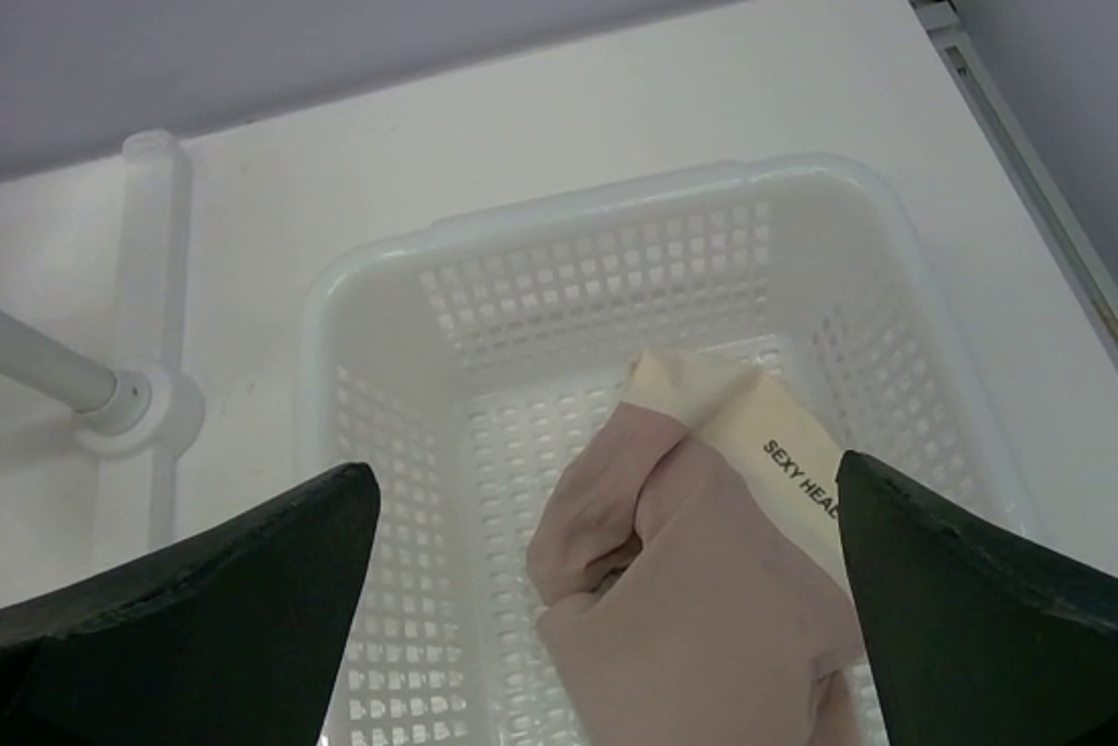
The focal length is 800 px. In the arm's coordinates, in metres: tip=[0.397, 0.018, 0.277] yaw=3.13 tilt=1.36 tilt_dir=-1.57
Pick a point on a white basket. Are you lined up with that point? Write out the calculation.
White basket: pixel (472, 343)
Spot straight below the gripper: (658, 645)
Offset right in the image ≈ -0.087 m
Offset up in the image ≈ 0.144 m
Image right, in the arm's axes = (cos(yaw), sin(yaw)) = (cos(3.13), sin(3.13)) = (-1.000, 0.012)
Image up, in the arm's axes = (-sin(yaw), cos(yaw)) = (-0.012, -1.000)
Move = offset right × image right + offset up × image up = -0.087 × (-1.000, 0.012) + 0.144 × (-0.012, -1.000) = (0.085, -0.145) m
Target = tip + move = (0.397, 0.018) + (0.085, -0.145) = (0.482, -0.127) m
Distance to move = √(0.085² + (-0.145)²) = 0.168 m
Lined up (within 0.02 m)? 0.168 ≥ 0.02, so no
